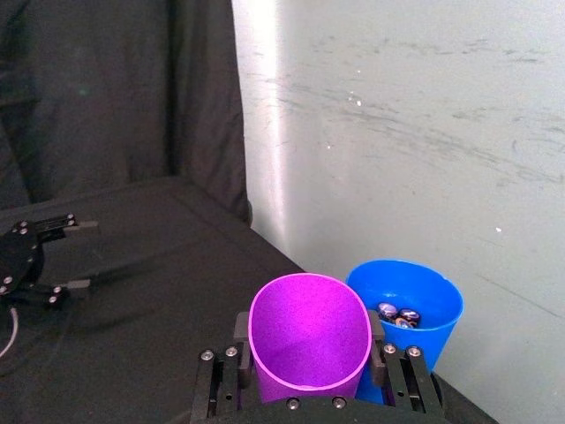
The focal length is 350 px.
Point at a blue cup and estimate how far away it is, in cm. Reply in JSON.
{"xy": [399, 283], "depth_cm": 22.6}
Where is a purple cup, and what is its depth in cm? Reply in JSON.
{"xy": [309, 320], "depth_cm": 17.1}
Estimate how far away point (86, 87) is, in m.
0.689
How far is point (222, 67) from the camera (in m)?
0.817
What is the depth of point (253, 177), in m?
1.192
